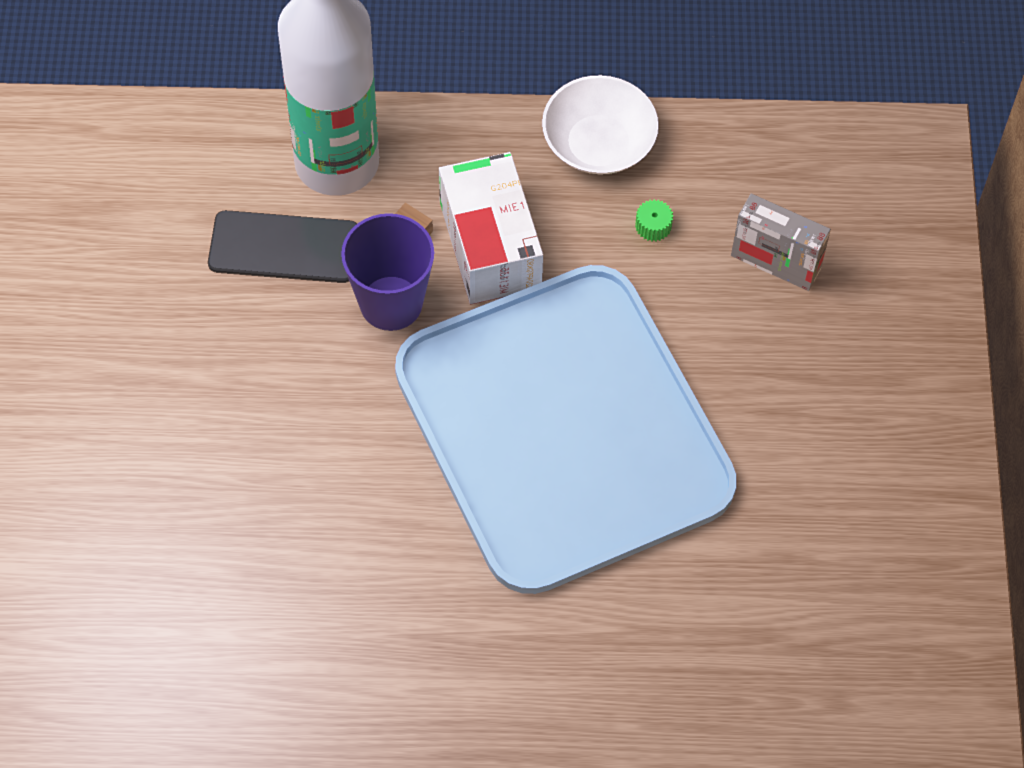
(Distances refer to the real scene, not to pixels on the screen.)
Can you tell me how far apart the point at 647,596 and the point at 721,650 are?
8.7 centimetres

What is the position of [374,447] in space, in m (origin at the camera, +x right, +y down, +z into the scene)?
(-0.134, 0.062, 2.323)

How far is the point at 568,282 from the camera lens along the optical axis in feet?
7.892

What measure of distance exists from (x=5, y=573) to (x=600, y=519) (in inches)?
22.28

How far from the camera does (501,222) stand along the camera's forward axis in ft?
7.752

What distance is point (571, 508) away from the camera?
2.293m

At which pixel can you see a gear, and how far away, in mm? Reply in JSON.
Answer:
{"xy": [654, 220], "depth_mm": 2421}

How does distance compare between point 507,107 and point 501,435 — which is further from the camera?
point 507,107

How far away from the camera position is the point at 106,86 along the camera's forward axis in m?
2.513

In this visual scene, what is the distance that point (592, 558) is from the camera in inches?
89.32

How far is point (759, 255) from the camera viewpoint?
7.872 ft

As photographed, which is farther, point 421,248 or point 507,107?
point 507,107

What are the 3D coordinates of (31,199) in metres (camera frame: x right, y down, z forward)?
(-0.492, -0.189, 2.448)

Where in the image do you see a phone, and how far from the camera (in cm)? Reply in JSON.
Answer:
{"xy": [279, 246], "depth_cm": 241.7}

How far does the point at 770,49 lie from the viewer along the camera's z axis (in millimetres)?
3545

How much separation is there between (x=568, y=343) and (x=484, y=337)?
0.275ft

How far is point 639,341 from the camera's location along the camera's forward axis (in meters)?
2.378

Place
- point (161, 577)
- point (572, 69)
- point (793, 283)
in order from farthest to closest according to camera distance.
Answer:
1. point (572, 69)
2. point (793, 283)
3. point (161, 577)

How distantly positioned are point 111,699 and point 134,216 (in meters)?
0.520
